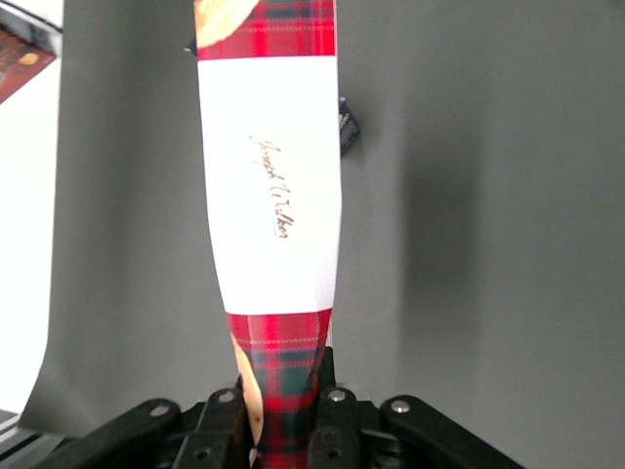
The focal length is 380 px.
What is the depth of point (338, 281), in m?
0.448
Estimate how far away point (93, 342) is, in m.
0.536
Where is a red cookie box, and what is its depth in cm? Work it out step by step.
Location: (272, 195)
Endpoints: (210, 235), (339, 231)
Apparent size = √((339 − 210)² + (235 − 231)²) = 129 px
True size ≈ 3.7 cm
Distance = focal length × true size ÷ apparent size = 380 × 3.7 ÷ 129 = 10.9 cm
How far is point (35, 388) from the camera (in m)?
0.569
